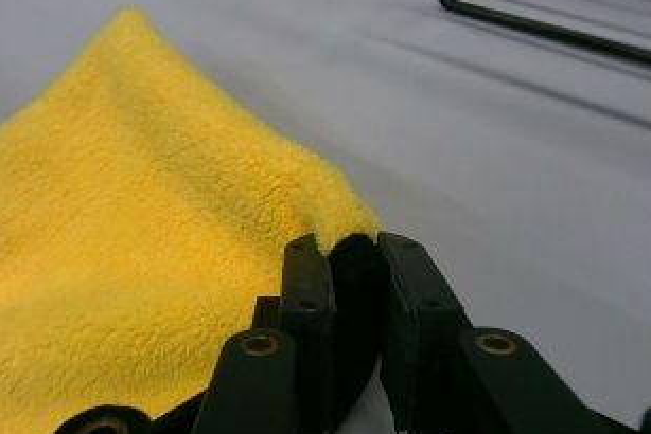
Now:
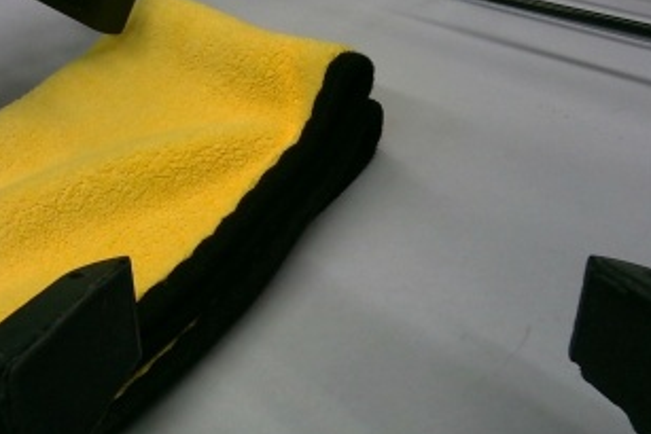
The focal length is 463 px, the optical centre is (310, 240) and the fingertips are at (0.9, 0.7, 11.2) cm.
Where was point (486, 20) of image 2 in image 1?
[477, 46]
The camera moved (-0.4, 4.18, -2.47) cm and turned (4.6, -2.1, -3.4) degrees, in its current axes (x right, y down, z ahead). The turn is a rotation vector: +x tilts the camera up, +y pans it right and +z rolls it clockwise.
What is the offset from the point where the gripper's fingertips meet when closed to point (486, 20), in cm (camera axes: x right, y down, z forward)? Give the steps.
Same point in image 1: (477, 46)
Lens distortion: small
With the camera's turn undone = (477, 46) rotated by (-4.6, 2.1, 3.4) degrees = (501, 96)
Shift in y = 96 - 20 = 76 px
Pixels from centre = 96 - 240 = -144 px
Depth = (focal length * move down - pixels from centre * move ahead) / shift = (463 * 4.18 - (-144) * (-2.47)) / 76 = (1935.34 - 355.68) / 76 = 1579.66 / 76 = 20.8 cm
Right of the camera = (x - centre x) * depth / focal length = (486 - 310) * 20.8 / 463 = 7.9 cm
Down from the camera = (y - centre y) * depth / focal length = (20 - 240) * 20.8 / 463 = -9.9 cm
From the fingertips = (right, down, depth) - fingertips = (7.9, -9.9, 20.8) - (0.9, 0.7, 11.2) = (7.0, -10.6, 9.6) cm
Would closing now pinch that exact spot? no
